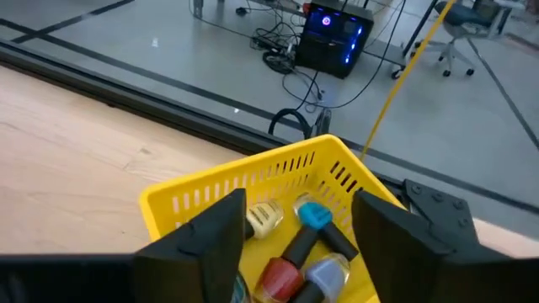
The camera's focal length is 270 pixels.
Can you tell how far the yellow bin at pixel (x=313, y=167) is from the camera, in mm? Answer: Looking through the camera, the yellow bin at pixel (x=313, y=167) is about 230 millimetres away.
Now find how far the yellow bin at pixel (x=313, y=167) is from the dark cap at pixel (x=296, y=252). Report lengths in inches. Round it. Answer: Straight-line distance, the dark cap at pixel (x=296, y=252) to the yellow bin at pixel (x=313, y=167): 3 inches.
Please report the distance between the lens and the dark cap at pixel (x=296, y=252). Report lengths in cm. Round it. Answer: Relative to the camera, the dark cap at pixel (x=296, y=252) sits at a depth of 19 centimetres.
